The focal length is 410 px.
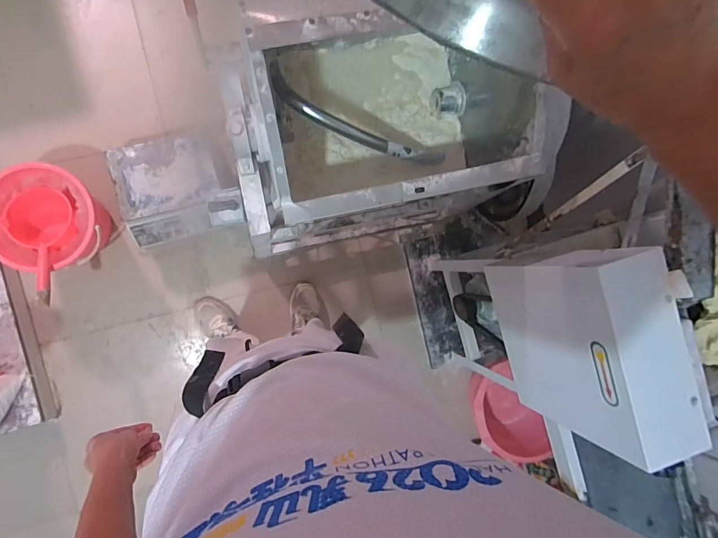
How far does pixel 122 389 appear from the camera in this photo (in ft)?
4.674

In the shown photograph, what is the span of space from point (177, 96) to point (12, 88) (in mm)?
586

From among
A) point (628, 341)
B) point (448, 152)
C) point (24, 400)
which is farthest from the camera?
point (24, 400)

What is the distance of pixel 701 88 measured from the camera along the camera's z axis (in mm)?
276

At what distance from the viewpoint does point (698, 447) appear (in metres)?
0.780

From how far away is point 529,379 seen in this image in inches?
41.36

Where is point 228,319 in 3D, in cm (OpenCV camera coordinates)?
(-48.0, 18.3, 145.5)

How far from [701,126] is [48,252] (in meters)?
1.415

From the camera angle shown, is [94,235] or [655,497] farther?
[655,497]

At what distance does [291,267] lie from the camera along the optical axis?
157.6 centimetres

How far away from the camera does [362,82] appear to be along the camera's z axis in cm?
102.0

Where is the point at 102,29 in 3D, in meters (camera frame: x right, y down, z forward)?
(-0.956, -0.891, 1.437)

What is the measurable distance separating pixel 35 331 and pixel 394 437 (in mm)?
1557

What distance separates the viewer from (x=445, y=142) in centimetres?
105.7

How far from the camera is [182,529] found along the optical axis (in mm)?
295

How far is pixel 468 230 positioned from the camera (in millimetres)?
1783

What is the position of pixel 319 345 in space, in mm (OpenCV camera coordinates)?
(-53, 99, 526)

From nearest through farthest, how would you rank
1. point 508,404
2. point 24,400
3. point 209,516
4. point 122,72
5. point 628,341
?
1. point 209,516
2. point 628,341
3. point 24,400
4. point 122,72
5. point 508,404

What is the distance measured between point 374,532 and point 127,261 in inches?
58.10

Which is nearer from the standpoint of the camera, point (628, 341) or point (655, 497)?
point (628, 341)

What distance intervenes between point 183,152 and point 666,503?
1.882 metres
